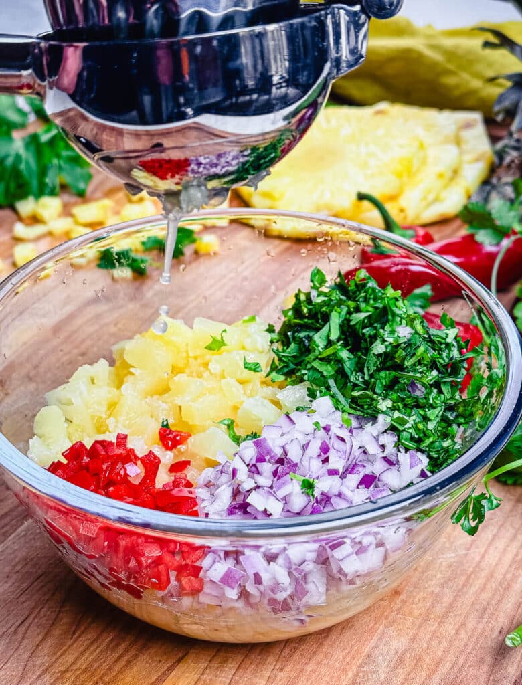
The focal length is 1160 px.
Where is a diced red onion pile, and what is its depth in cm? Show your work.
Pixel: (284, 496)
Endpoints: (208, 603), (385, 422)
Span in pixels = √((385 - 208)² + (603 - 422)²) = 253 px
Actual span ≈ 10.0 cm
Depth = focal length · actual span / span in pixels = 1160 · 10.0 / 253 = 45.8 cm
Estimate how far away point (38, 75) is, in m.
0.438
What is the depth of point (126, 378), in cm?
54.5
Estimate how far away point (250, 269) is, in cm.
65.0
